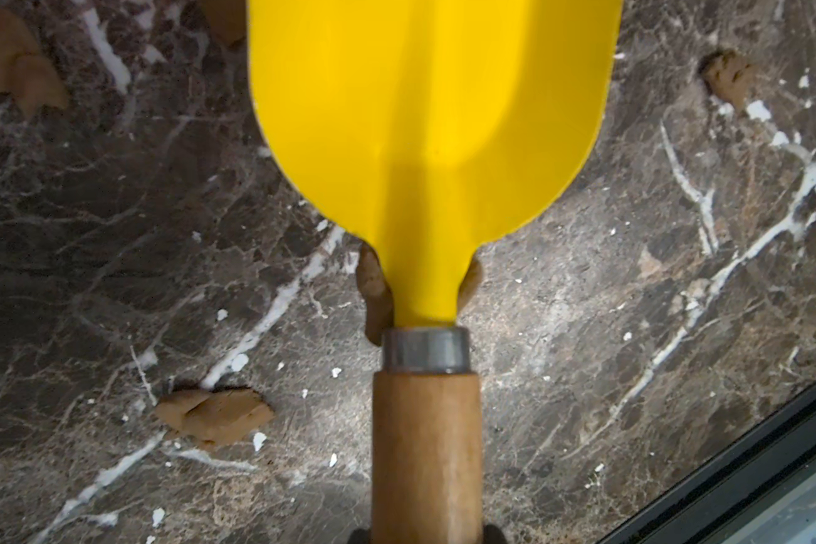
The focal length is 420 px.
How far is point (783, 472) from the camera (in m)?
0.267
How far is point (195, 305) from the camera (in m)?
0.174
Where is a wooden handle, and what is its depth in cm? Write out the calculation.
Location: (424, 543)
Edge pixels: (371, 532), (482, 532)
Apparent span = 482 - 371 = 111 px
Actual span ~ 2.0 cm
Distance from the camera = focal length * actual span / apparent span = 420 * 2.0 / 111 = 7.6 cm
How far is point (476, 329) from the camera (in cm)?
20.2
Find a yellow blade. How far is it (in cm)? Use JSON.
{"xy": [433, 54], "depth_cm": 8.8}
